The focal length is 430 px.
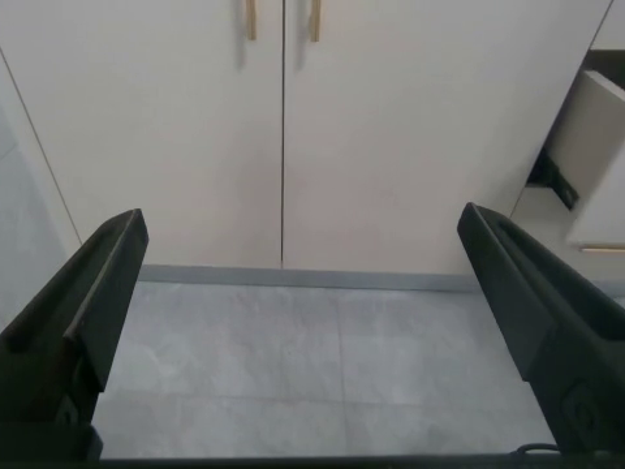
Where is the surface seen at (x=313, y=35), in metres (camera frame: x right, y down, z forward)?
(0.000, -0.263, 0.560)

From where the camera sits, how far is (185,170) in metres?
0.71

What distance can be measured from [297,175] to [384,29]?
0.26 m

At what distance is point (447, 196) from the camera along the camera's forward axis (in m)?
0.77

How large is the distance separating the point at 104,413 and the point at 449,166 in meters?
0.77

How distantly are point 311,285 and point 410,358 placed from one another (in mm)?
276

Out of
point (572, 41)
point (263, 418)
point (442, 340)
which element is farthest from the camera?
point (442, 340)

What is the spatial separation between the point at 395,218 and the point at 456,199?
0.363ft

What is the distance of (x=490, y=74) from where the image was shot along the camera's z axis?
620 millimetres

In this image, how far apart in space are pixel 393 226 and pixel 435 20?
36.6 centimetres

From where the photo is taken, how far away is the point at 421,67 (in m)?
0.61

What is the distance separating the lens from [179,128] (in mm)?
652

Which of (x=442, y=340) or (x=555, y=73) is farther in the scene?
(x=442, y=340)

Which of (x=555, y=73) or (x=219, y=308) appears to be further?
(x=219, y=308)

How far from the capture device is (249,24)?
54.4 centimetres

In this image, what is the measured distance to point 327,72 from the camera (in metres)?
0.60

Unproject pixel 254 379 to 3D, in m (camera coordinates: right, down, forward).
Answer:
(-0.117, 0.290, 0.830)

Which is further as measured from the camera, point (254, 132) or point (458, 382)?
point (458, 382)

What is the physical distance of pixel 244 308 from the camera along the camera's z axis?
964 millimetres

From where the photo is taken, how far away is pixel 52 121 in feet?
2.07

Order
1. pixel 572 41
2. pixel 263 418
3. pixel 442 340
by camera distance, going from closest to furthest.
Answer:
pixel 572 41 → pixel 263 418 → pixel 442 340

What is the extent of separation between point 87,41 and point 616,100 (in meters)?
0.70

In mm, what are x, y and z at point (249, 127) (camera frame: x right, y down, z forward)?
(-101, -170, 659)
